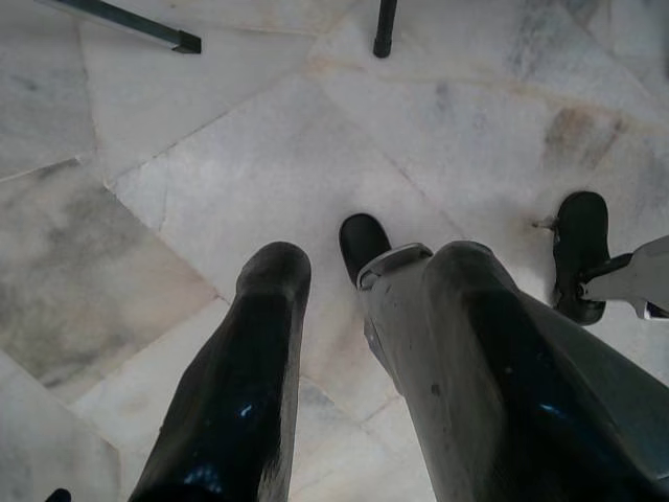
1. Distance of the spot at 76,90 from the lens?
The distance from the camera to the spot at 76,90 is 22.3 in.
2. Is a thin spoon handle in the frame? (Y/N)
N.
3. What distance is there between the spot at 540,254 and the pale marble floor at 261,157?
Going straight from the spot at 540,254 to the pale marble floor at 261,157 covers 16.5 in.
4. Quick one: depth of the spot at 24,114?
In camera coordinates, the spot at 24,114 has a depth of 22.5 in.
